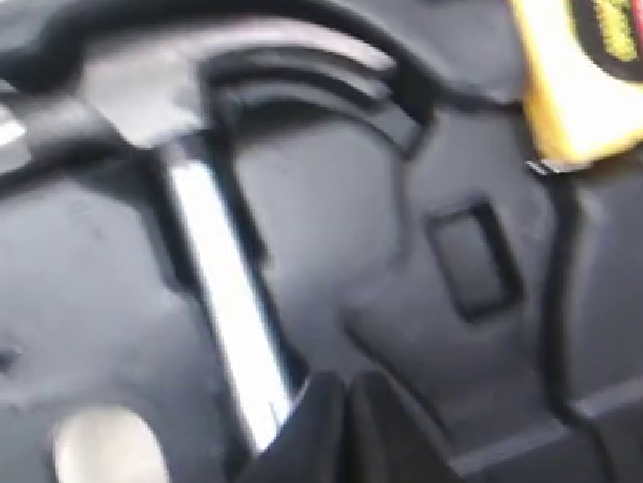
viewer distance to the spot at (225,169): 178 mm
distance camera to the spot at (332,60): 176 mm
depth to the spot at (385,148): 181 mm
the spot at (79,45) camera range: 173 mm
depth reading for the spot at (600,165): 180 mm
the spot at (344,101) camera depth: 181 mm
measured distance the spot at (79,45) to the spot at (344,101): 64 mm
viewer distance to the spot at (268,342): 175 mm
